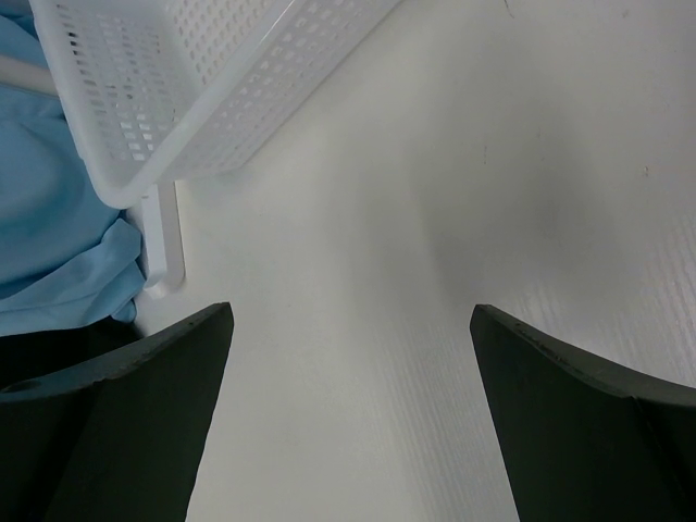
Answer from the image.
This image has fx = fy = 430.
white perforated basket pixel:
column 164, row 76
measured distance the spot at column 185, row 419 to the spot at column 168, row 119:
300 mm.
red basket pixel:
Red basket not visible.
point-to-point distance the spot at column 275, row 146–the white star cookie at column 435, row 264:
Not in this picture.
